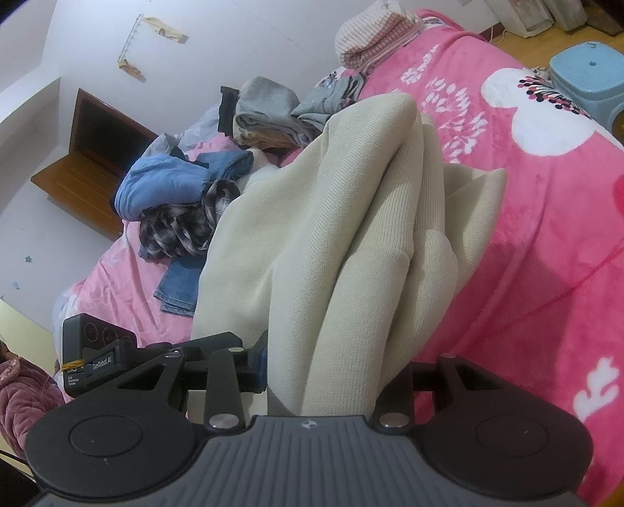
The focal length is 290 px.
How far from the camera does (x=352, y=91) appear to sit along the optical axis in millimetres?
623

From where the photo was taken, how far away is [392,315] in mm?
71

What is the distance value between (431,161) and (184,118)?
2306 mm

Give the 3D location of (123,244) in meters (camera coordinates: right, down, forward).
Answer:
(-0.565, -0.071, 0.757)

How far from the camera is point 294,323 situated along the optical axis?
0.076 m

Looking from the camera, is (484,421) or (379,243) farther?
(379,243)

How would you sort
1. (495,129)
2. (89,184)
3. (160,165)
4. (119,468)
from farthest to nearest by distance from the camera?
(89,184) > (160,165) > (495,129) > (119,468)

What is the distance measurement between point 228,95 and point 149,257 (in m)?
0.504

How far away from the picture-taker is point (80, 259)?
1.976 metres

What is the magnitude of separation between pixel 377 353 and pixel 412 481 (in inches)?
1.32

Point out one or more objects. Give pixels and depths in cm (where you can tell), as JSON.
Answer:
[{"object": "blue stool", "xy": [588, 74]}, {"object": "blanket", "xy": [546, 273], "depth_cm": 15.3}]

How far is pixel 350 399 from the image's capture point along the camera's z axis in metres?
0.064

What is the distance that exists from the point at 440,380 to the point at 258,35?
193.8cm

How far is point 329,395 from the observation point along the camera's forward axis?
0.065 metres

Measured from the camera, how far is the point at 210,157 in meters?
0.698

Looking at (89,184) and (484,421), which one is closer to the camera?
(484,421)

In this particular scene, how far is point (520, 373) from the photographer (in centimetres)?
14.1

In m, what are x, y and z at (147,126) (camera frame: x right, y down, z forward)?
(-1.321, -1.155, 1.910)
